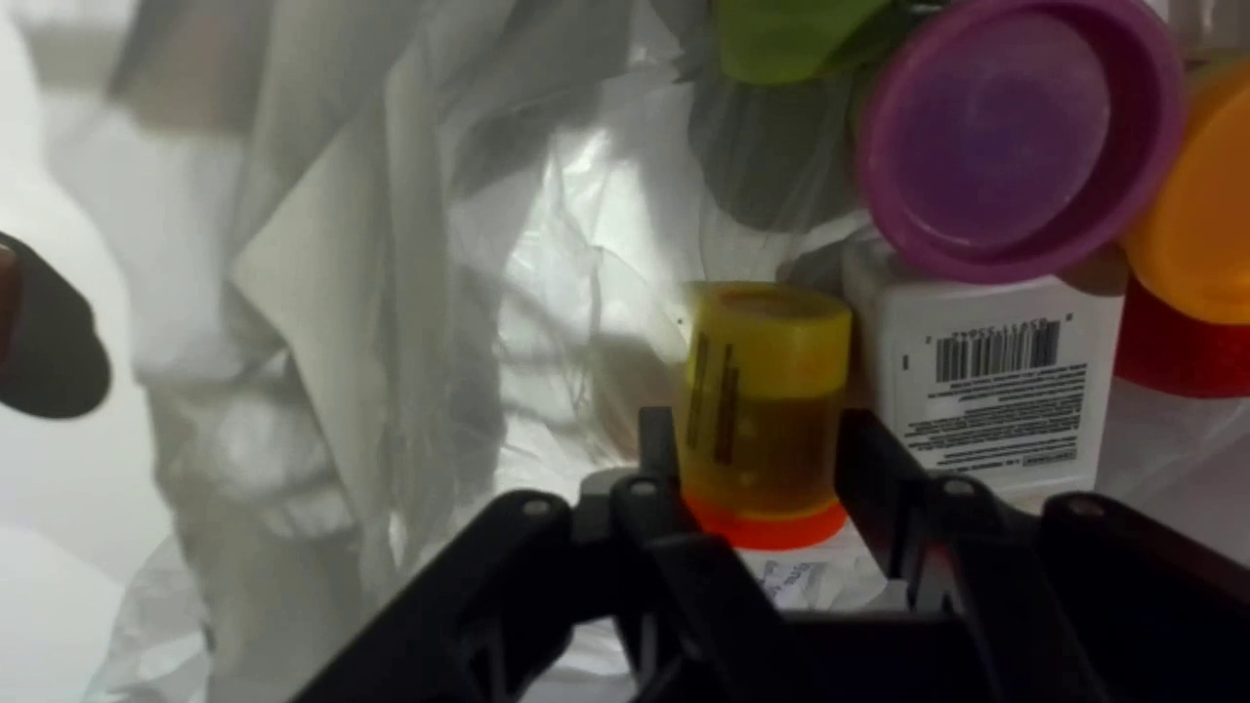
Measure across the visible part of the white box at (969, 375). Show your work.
Real size ≈ 6.1 cm
Endpoints: (863, 350), (1106, 407)
Size in the image = √((1106 − 863)² + (407 − 350)²) = 250 px
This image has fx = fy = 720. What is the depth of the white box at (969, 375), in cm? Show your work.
Distance = focal length × real size / size in the image = 720 × 6.1 / 250 = 17.6 cm
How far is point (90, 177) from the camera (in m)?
0.18
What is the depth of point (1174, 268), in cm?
13.1
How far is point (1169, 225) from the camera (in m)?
0.13
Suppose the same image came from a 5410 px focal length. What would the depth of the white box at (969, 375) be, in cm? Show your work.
Distance = focal length × real size / size in the image = 5410 × 6.1 / 250 = 132.0 cm
